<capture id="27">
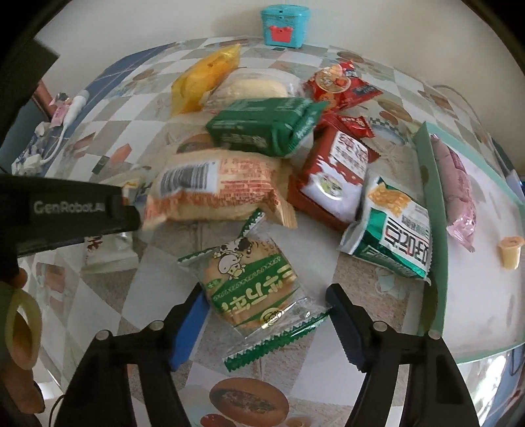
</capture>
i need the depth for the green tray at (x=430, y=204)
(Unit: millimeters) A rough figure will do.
133 mm
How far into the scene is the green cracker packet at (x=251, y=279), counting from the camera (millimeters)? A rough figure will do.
101 mm
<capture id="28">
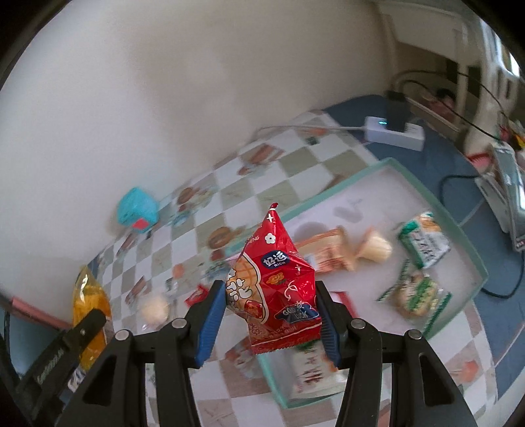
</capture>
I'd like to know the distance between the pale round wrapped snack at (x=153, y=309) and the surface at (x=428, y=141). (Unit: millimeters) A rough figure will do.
591 mm
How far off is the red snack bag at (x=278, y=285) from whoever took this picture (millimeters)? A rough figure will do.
102 mm
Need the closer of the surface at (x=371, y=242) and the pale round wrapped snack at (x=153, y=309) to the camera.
the surface at (x=371, y=242)
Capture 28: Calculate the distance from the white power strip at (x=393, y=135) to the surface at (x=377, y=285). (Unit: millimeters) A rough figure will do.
265 mm
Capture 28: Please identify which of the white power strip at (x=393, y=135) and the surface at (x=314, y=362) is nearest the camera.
the surface at (x=314, y=362)
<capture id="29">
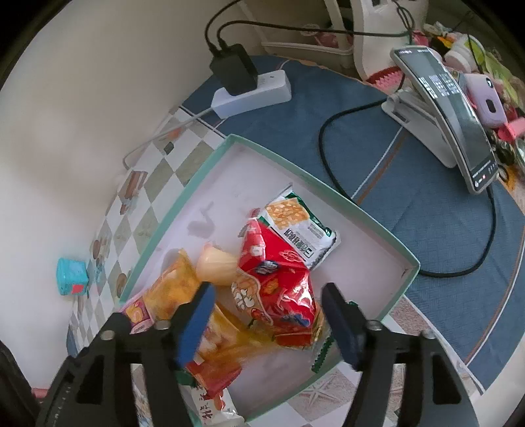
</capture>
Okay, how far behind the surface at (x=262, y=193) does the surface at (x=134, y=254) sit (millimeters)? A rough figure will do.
72 mm
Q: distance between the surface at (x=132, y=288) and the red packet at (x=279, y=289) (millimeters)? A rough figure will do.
234 mm
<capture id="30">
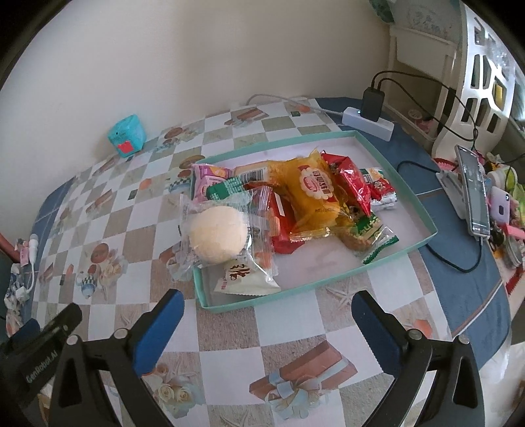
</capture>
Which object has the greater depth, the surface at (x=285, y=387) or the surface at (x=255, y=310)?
the surface at (x=255, y=310)
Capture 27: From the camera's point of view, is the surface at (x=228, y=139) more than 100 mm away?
yes
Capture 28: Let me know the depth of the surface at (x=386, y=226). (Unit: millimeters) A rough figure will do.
241 mm
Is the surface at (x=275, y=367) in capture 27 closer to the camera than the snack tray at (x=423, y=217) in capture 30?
yes
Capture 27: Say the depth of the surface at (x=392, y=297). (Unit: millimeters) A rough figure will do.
119 mm
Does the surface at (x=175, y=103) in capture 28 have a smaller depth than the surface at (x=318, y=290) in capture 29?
no
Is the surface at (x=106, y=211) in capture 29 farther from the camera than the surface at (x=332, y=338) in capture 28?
yes
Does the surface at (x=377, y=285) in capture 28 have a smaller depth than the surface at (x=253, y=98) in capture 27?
no
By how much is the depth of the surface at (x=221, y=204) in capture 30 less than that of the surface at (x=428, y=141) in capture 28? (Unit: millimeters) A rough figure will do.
88 mm
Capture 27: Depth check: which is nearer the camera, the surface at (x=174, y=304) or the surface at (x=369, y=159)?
the surface at (x=174, y=304)
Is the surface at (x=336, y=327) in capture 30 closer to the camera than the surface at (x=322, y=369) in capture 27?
no
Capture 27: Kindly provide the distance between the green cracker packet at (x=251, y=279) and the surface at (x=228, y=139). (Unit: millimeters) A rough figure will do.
96 mm
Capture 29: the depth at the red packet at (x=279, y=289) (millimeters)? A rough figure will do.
138 mm
